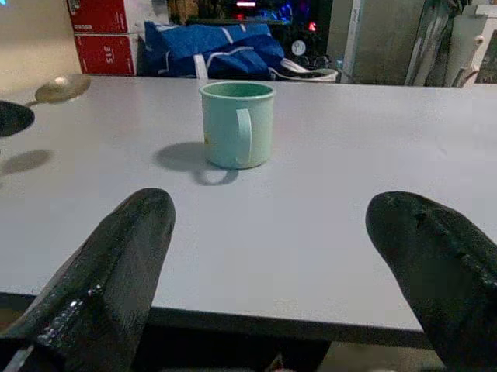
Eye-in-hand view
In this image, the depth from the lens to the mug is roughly 30.8 centimetres.
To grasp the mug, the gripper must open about 7.4 centimetres.
